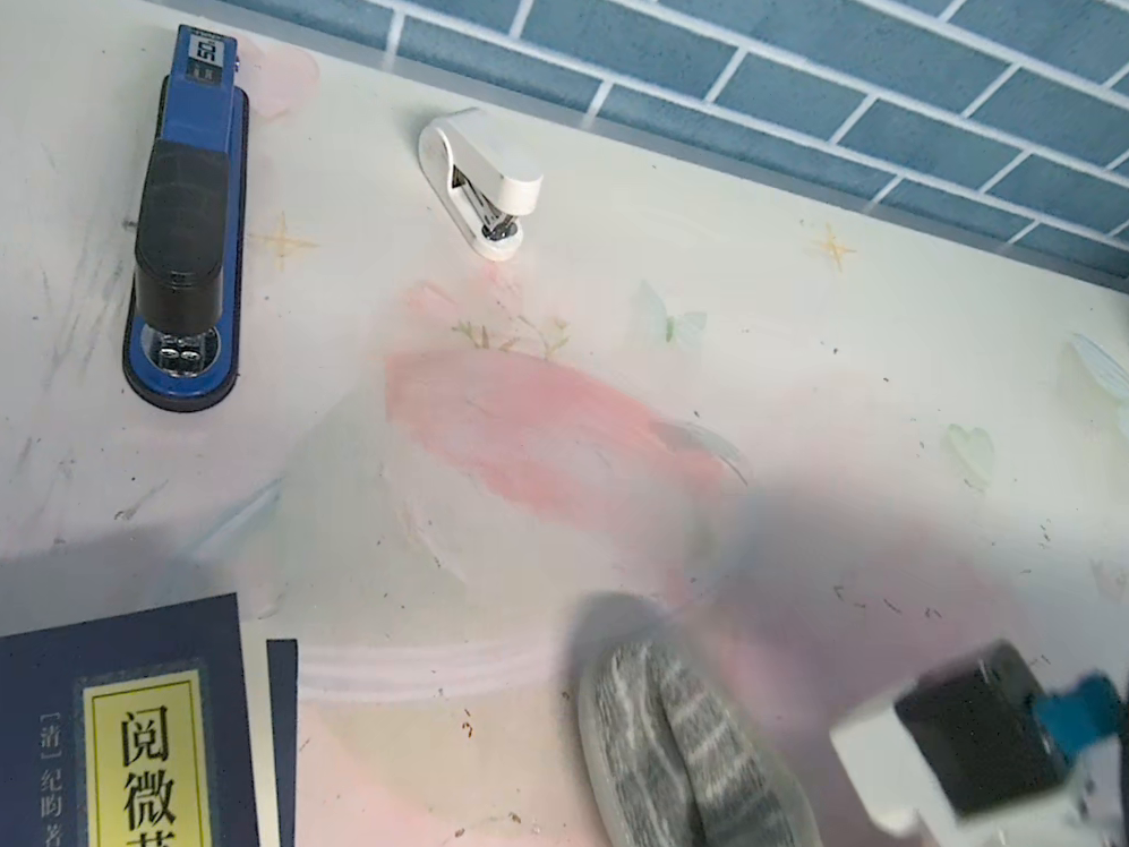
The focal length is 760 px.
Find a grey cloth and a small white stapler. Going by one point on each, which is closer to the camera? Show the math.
Grey cloth: pixel (702, 806), depth ≈ 27.7 cm
Small white stapler: pixel (484, 174), depth ≈ 33.7 cm
Depths: 27.7 < 33.7
Closer: grey cloth
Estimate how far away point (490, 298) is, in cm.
35.3
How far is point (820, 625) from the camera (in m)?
0.345
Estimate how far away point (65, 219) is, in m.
0.303
